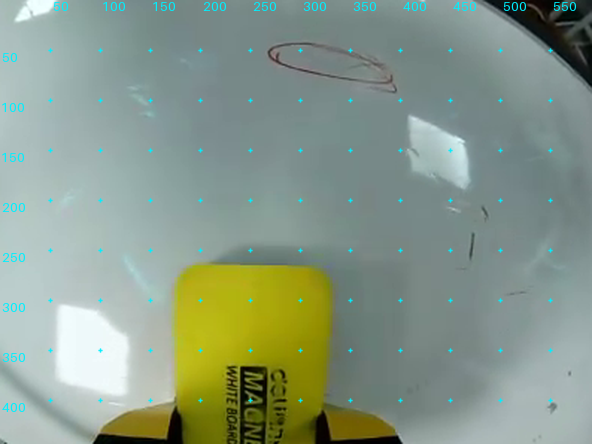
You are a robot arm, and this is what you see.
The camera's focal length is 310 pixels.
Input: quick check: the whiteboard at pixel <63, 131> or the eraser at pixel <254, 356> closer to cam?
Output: The eraser
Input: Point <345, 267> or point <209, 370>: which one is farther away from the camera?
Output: Point <345, 267>
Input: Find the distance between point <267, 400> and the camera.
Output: 8.0 centimetres
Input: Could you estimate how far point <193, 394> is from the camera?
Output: 7.8 centimetres
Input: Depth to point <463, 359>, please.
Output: 12.7 centimetres
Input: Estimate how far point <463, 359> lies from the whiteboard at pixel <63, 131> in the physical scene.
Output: 22.2 centimetres
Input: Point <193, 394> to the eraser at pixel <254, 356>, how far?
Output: 2.2 centimetres
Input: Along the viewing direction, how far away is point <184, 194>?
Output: 12.1 centimetres
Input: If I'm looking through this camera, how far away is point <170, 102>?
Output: 12.8 centimetres
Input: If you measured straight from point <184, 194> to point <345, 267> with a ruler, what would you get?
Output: 7.1 centimetres
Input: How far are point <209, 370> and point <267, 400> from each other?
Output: 1.9 centimetres
